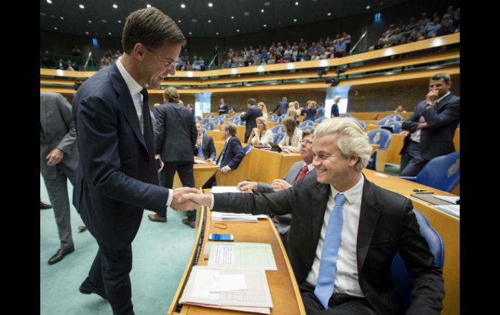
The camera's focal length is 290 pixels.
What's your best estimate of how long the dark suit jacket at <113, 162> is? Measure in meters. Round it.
0.8
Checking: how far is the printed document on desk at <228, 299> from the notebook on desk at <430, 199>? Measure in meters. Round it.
1.5
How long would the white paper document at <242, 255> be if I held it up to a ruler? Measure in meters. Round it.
0.3
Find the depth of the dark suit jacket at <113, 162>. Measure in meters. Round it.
1.2
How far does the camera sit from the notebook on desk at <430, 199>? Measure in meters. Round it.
1.9
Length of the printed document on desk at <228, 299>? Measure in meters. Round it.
0.3
